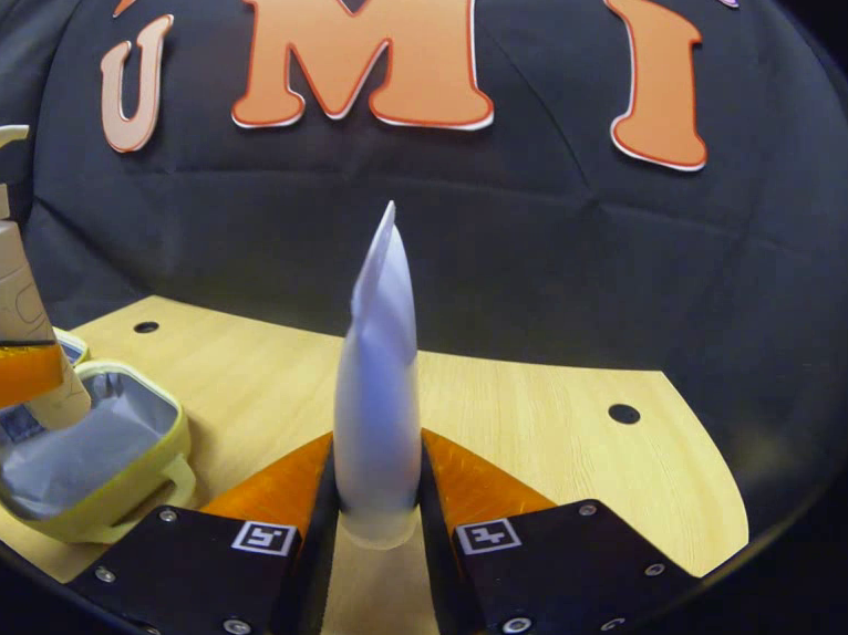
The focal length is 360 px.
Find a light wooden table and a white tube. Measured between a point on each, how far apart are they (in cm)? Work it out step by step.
Light wooden table: pixel (546, 423), depth: about 39.3 cm
White tube: pixel (380, 389), depth: about 9.5 cm
Offset across the image: about 28.9 cm
Depth offset = 39.3 - 9.5 = 29.8 cm
Straight-line distance = sqrt(offset across the image^2 + depth offset^2) = sqrt(28.9^2 + 29.8^2) = 41.5 cm
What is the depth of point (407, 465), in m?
0.096
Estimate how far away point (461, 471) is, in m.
0.101
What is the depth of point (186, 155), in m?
0.502
